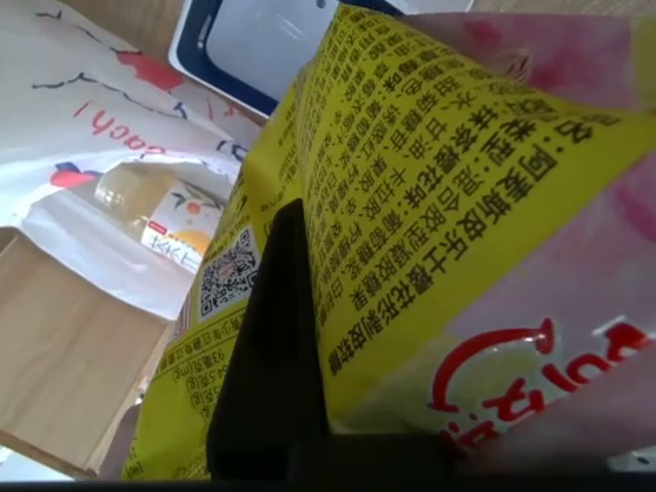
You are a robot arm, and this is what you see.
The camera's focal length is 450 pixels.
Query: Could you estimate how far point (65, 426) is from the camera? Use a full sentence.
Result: The depth of point (65, 426) is 25 inches.
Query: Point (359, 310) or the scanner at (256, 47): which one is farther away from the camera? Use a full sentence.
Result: Measured from the camera, the farther of point (359, 310) and the scanner at (256, 47) is the scanner at (256, 47).
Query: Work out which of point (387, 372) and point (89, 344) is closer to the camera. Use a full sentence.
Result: Of point (387, 372) and point (89, 344), the lower depth value goes to point (387, 372).
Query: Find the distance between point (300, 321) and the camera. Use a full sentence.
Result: The photo places point (300, 321) at a depth of 3 inches.
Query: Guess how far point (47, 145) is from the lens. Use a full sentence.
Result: Measured from the camera, point (47, 145) is 9 inches away.
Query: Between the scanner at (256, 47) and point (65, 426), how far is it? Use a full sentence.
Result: Measured point to point, point (65, 426) and the scanner at (256, 47) are 26 inches apart.
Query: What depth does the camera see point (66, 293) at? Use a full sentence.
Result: The estimated depth of point (66, 293) from the camera is 27 inches.
